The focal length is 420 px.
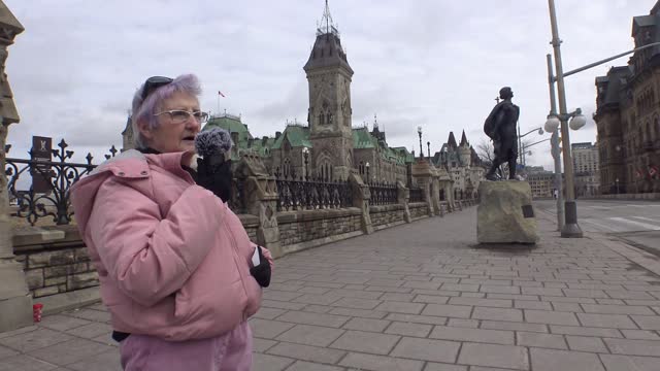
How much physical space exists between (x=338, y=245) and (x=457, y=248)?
10.9 ft

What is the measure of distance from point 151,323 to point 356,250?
9386mm

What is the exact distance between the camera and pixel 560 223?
1399 cm

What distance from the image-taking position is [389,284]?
630 centimetres

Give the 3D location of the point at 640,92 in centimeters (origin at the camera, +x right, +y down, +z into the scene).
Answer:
(3931, -1180, 5288)

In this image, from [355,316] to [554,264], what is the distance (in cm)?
484

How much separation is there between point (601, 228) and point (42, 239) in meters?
16.9

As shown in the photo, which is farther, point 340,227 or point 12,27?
point 340,227

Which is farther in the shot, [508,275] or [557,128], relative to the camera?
[557,128]

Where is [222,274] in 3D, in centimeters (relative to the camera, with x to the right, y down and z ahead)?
(-37, 30, 143)

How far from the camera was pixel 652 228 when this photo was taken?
1412cm

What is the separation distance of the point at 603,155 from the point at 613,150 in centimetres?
411

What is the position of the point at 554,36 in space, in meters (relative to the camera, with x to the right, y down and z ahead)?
(7.25, -4.82, 13.52)

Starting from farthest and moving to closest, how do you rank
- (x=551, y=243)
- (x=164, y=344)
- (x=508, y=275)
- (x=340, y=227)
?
(x=340, y=227), (x=551, y=243), (x=508, y=275), (x=164, y=344)

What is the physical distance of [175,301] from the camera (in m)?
1.34

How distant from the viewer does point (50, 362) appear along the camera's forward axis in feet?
11.7

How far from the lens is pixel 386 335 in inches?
156

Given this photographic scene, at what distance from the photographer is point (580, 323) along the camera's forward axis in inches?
162

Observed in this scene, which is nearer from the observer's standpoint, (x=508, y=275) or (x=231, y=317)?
(x=231, y=317)

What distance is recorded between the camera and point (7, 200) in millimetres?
4934

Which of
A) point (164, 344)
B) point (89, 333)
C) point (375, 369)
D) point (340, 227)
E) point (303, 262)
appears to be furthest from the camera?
point (340, 227)

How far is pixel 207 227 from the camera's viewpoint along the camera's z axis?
138cm

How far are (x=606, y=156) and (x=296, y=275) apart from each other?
7521 cm
